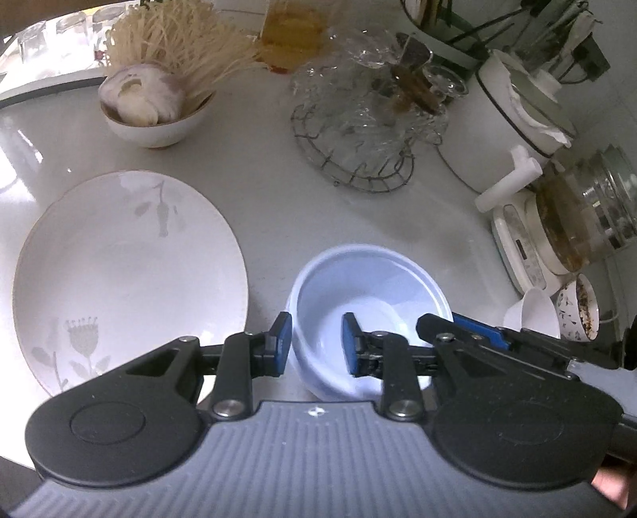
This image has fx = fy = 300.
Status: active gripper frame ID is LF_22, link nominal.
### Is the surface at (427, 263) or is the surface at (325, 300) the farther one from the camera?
The surface at (427, 263).

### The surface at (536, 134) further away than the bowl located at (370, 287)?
Yes.

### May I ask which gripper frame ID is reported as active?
The active gripper frame ID is LF_22.

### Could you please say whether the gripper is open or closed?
It is open.

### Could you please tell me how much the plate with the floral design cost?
Sorry, the photo can't show that.

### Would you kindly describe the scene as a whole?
A black and grey gripper reaches over a pale, glossy countertop with a large floral plate and a plain light-coloured bowl. Towards the back are a small bowl holding what looks like garlic and a bunch of thin pale strands, a wire rack with clear items, and a white pot with a handle. On the right there are a digital scale, a glass jar and some small cups.

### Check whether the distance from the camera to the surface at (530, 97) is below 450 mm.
Yes.

